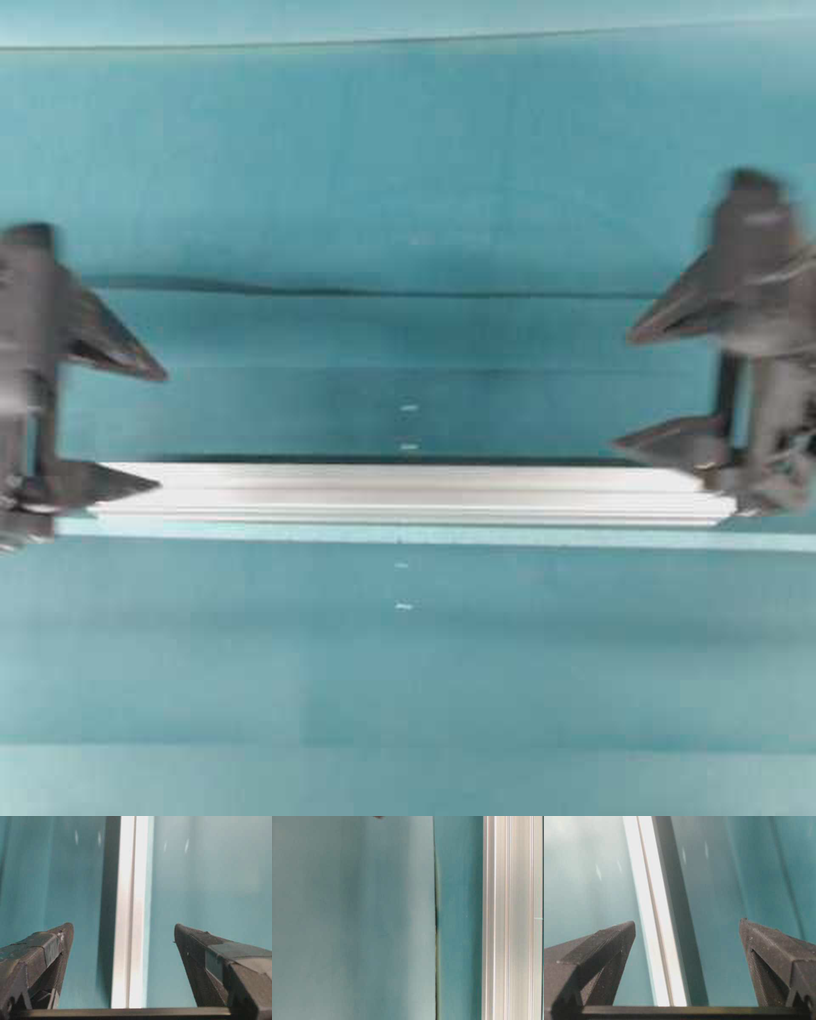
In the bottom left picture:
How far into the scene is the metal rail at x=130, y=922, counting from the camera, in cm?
31.5 centimetres
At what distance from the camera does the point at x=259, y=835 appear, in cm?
36.4 centimetres
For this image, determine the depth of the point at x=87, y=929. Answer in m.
0.325 metres
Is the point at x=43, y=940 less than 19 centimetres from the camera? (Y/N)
Y
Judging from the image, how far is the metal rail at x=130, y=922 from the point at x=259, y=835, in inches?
8.5 inches
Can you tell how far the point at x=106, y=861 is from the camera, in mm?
345 millimetres
